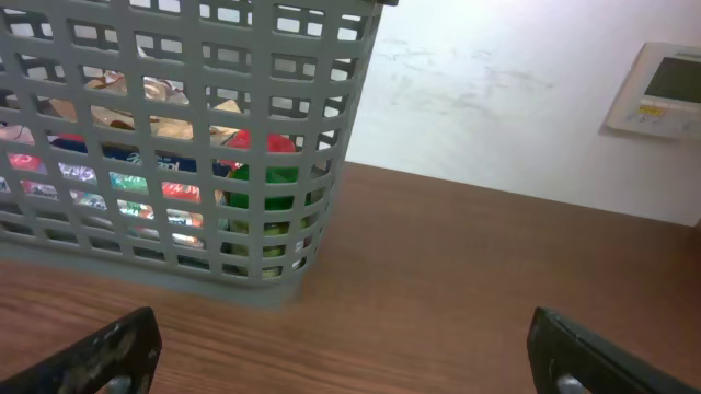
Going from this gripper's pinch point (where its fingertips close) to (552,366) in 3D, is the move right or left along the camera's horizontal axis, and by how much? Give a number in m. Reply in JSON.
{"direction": "right", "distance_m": 0.047}

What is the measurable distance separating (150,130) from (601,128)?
0.616 meters

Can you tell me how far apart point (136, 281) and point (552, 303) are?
41.4cm

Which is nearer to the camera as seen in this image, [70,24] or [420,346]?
[70,24]

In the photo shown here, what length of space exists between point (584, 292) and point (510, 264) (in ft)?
0.268

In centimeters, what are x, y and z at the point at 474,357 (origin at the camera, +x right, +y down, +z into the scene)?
(10.9, 13.9, 30.3)

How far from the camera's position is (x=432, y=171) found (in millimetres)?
620

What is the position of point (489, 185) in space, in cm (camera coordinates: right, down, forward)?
(24.7, -1.8, 61.8)

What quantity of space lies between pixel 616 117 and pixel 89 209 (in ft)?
2.197

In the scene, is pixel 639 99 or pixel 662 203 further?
pixel 662 203

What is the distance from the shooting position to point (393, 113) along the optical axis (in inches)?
22.88

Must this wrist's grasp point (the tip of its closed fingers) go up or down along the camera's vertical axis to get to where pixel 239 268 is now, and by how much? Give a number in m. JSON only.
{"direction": "down", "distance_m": 0.027}

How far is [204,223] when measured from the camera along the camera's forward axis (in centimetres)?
25.5

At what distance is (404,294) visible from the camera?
0.356m

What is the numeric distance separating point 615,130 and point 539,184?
13.3cm

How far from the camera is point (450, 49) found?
20.61 inches

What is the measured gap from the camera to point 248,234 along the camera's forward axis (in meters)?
0.259

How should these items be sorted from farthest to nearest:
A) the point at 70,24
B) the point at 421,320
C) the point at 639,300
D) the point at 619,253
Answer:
the point at 619,253
the point at 639,300
the point at 421,320
the point at 70,24

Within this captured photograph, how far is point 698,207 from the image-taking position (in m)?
0.586

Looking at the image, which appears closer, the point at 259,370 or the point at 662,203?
the point at 259,370

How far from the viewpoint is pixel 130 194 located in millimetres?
245

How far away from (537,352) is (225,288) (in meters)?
0.277

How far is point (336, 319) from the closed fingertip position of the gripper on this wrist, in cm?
23.5

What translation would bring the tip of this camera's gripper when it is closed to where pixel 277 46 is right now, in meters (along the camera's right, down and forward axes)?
(-0.035, -0.111, 0.085)

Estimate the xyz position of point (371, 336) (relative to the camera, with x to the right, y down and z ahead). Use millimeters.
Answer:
(21, 121, 306)

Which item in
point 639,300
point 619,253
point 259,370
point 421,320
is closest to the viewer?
point 259,370

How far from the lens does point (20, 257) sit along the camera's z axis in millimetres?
314
